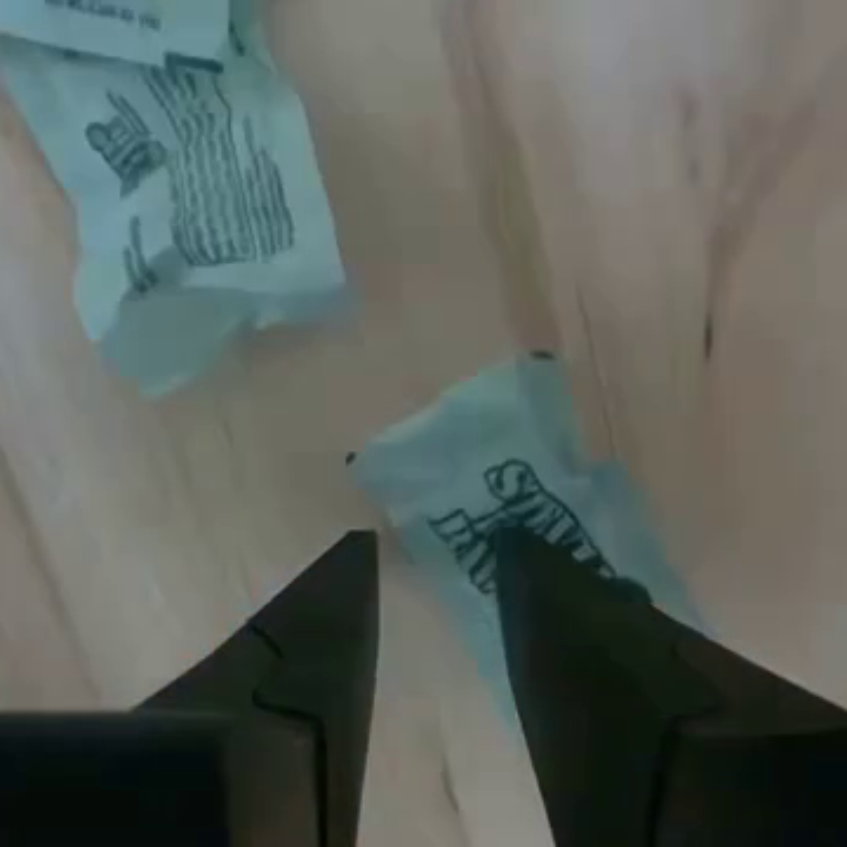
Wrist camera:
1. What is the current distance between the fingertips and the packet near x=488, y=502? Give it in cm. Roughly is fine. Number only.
1
